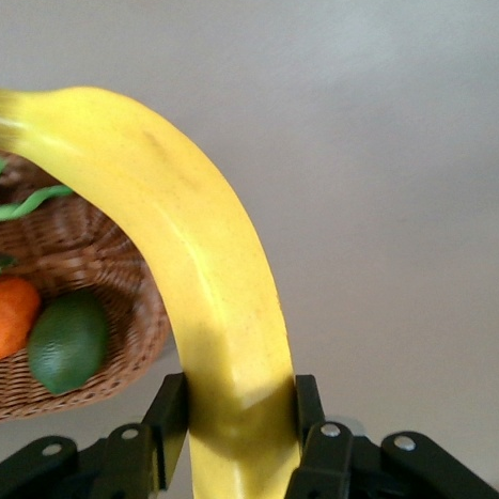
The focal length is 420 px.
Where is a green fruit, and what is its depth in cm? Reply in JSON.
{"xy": [68, 336], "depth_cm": 34.3}
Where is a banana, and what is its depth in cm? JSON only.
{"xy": [121, 156], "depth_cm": 12.6}
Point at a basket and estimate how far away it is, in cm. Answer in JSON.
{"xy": [66, 245], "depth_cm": 37.3}
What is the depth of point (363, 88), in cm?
37.1
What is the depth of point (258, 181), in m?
0.390
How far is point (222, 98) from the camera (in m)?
0.363
